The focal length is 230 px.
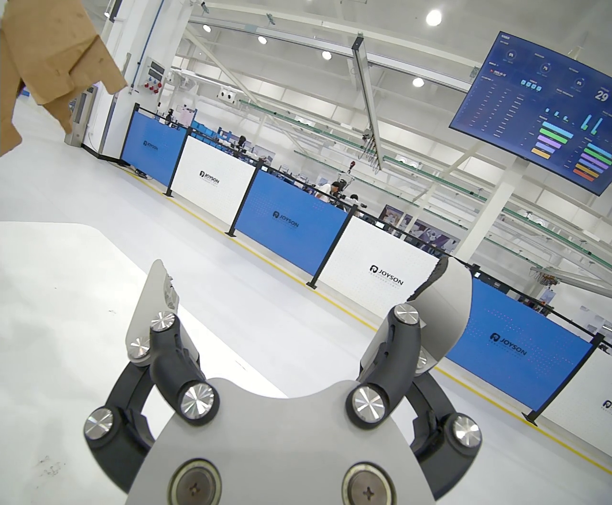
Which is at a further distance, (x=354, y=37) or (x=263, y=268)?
(x=354, y=37)

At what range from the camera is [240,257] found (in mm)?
2715

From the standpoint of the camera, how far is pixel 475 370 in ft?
7.83

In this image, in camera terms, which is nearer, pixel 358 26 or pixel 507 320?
pixel 507 320

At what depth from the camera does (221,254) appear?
2552 mm

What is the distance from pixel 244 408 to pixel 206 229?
3.20 metres

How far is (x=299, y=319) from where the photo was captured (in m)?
2.08

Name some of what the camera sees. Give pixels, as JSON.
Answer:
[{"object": "carton", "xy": [53, 58]}]

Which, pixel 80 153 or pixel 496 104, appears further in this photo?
pixel 80 153

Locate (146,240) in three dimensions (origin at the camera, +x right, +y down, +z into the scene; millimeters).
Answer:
(-1357, -89, 2099)

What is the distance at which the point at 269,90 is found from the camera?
529.8cm

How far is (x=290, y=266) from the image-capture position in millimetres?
3152

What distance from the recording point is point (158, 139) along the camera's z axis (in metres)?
3.42

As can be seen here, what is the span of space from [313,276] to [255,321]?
4.280 feet

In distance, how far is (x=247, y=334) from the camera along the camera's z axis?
5.242ft

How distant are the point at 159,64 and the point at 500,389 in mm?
5890

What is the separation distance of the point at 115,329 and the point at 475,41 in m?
4.89

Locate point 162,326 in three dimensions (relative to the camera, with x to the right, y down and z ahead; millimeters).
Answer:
(-50, 28, 86)
